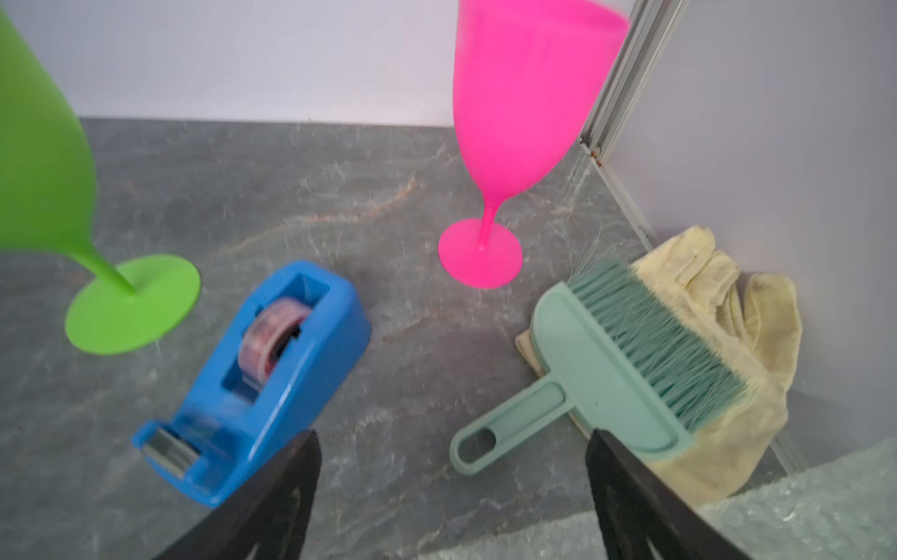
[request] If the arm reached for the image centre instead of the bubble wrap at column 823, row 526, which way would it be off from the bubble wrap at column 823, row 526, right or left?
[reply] Left.
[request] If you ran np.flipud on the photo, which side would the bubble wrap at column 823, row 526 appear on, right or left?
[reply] Right.
